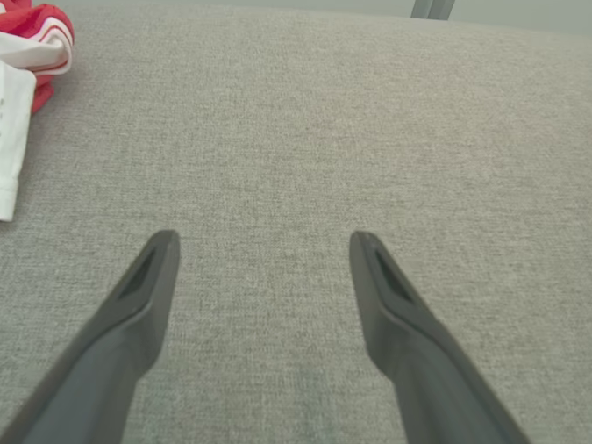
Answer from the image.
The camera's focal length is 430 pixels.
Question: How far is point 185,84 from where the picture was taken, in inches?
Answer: Approx. 9.1 inches

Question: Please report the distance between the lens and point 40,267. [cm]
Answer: Approx. 14.2 centimetres

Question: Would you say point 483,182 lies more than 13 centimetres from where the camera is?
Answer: Yes

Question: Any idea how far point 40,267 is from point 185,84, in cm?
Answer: Approx. 13.0 centimetres

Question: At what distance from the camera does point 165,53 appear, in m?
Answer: Approx. 0.253 metres

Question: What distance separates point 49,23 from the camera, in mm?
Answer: Approx. 191 millimetres

